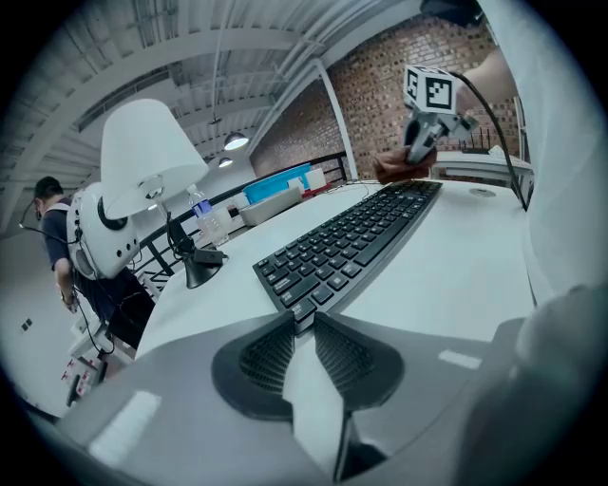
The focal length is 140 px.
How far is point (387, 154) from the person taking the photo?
0.258 metres

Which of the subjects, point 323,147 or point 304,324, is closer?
point 304,324

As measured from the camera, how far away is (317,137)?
239.3 cm

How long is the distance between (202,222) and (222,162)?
480.6 centimetres

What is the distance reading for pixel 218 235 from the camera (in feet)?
1.514

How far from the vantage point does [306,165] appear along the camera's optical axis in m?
0.782

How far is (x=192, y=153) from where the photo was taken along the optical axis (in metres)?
0.187

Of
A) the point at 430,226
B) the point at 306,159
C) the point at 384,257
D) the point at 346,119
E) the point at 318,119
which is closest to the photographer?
the point at 384,257

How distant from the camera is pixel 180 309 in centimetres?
19.1

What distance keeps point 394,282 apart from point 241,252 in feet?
0.988

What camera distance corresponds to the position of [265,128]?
11.614 ft

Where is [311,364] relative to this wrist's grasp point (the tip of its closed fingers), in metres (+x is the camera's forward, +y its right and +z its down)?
(-0.024, -0.003, 0.036)

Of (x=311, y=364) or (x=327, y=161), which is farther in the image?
(x=327, y=161)

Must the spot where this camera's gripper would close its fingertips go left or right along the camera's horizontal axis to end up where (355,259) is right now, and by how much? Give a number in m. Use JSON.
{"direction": "right", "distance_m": 0.046}

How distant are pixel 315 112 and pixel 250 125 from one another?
9.481 feet

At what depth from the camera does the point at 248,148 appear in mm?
4690

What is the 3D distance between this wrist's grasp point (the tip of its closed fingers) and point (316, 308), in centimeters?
0.3

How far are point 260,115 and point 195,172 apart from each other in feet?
16.060

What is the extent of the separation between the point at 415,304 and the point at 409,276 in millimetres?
32

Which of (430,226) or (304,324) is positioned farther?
(430,226)

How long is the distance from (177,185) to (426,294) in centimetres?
39.6

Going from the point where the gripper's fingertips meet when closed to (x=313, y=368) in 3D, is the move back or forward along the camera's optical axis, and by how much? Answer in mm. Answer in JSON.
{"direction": "back", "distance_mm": 27}

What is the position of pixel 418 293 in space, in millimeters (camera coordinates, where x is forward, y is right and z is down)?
(101, 99, 44)

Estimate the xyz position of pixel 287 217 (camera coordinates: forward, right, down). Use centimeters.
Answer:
(42.4, -5.0, -7.5)

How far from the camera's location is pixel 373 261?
0.448 feet

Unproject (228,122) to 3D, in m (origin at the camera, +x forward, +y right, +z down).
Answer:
(2.983, -2.073, -3.297)

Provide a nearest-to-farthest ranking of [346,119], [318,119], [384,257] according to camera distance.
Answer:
1. [384,257]
2. [346,119]
3. [318,119]
